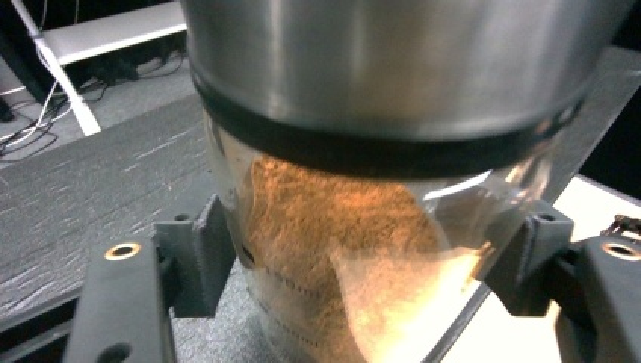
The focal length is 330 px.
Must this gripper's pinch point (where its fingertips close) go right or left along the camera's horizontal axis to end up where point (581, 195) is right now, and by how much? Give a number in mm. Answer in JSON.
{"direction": "right", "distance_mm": 334}

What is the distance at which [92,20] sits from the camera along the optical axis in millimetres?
1677

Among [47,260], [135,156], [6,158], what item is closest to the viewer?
[47,260]

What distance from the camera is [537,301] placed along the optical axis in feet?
0.27

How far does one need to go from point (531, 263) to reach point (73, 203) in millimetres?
484

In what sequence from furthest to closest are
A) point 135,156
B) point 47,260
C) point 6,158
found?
point 6,158 → point 135,156 → point 47,260

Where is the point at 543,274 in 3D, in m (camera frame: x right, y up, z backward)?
(0.055, -0.023, -0.080)

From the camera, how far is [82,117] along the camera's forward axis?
1.72 m

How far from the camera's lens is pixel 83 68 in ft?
6.20

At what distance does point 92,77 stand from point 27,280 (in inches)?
81.55

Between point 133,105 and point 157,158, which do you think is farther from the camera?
point 133,105

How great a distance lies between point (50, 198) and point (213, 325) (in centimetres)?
29.2

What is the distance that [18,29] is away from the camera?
1.64 metres

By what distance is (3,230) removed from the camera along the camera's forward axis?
372 millimetres

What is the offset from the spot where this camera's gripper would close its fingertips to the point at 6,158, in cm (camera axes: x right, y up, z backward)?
(-151.6, 12.2, -145.1)

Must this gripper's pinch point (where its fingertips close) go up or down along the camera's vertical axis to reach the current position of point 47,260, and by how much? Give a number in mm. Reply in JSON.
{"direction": "down", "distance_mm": 76}

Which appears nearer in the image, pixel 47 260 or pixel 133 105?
pixel 47 260

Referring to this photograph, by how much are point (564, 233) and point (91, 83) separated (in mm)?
2424

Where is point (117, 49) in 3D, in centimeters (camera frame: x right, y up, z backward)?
(-111.4, 72.6, -178.1)

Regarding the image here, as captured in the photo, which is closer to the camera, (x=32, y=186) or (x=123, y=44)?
(x=32, y=186)

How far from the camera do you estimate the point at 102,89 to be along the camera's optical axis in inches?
77.87

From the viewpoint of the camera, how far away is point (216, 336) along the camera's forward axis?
0.938 feet

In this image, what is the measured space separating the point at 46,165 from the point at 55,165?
1.3 cm

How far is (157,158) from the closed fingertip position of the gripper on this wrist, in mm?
432

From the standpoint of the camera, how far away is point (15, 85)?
176.3 centimetres

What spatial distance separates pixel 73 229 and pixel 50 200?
2.75 inches

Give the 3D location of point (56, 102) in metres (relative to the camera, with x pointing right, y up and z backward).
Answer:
(-1.506, 0.455, -1.855)
